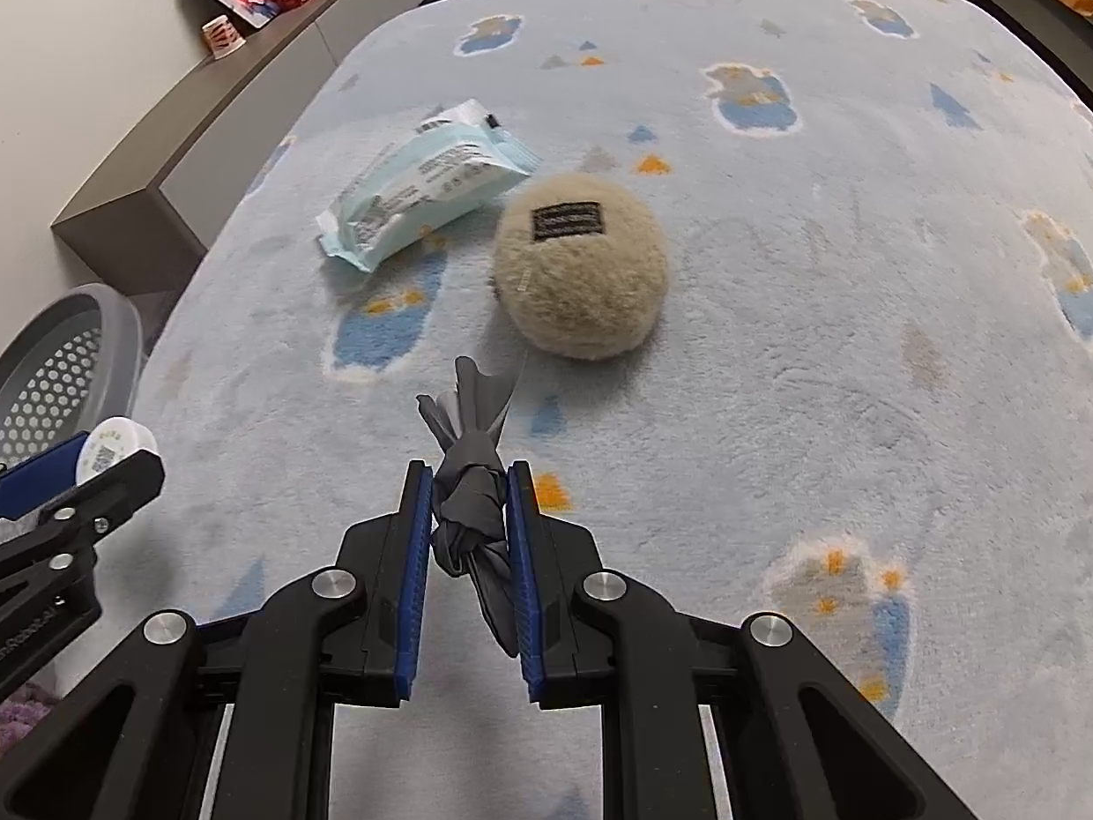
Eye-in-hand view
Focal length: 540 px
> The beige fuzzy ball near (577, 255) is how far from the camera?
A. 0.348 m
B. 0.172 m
B
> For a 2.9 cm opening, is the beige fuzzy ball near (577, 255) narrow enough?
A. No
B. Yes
A
